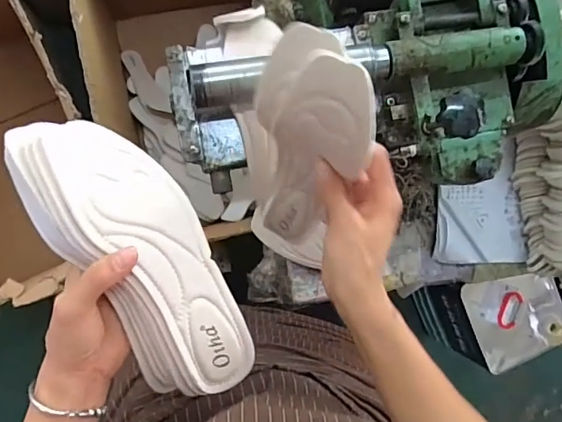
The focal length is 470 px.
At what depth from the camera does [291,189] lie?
415 millimetres

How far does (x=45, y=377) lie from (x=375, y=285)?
24.0 centimetres

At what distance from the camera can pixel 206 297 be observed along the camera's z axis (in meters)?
0.33

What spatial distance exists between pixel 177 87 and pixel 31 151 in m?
0.17

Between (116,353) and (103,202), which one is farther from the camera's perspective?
(116,353)

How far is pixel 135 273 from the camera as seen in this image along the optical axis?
312 mm

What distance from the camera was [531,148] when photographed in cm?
68.5

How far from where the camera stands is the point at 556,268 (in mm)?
664

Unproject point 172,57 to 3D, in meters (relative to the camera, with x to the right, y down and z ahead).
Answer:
(-0.102, -0.144, 0.437)

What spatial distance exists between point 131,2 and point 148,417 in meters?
1.16

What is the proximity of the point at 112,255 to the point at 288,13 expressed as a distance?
513 millimetres

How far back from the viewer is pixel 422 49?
42.3 cm

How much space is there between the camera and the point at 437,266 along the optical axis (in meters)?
0.71

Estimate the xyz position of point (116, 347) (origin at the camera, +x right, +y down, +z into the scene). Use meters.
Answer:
(-0.121, 0.101, 0.343)

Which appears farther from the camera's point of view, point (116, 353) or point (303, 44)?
point (116, 353)

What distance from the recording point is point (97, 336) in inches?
12.42

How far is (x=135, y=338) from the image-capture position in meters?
0.34

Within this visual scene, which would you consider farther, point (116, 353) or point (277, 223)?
point (277, 223)

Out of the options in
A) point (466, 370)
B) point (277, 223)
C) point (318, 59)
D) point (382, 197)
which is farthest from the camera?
point (466, 370)

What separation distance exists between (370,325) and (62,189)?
237mm

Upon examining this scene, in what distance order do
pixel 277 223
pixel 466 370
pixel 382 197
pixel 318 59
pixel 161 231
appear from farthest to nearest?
pixel 466 370 → pixel 277 223 → pixel 382 197 → pixel 161 231 → pixel 318 59

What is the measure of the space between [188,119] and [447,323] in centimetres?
102.1

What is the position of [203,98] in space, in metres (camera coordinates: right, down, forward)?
(-0.067, -0.096, 0.401)
